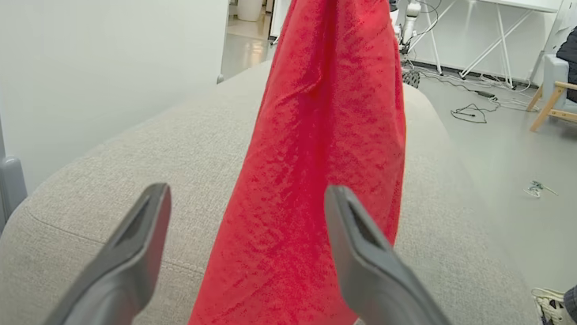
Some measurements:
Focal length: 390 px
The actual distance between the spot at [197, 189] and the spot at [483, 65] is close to three hundred eighty-seven centimetres.
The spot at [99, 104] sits eighty-two centimetres from the camera.
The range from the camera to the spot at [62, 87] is seventy centimetres.
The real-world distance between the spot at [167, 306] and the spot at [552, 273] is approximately one hundred eighteen centimetres.
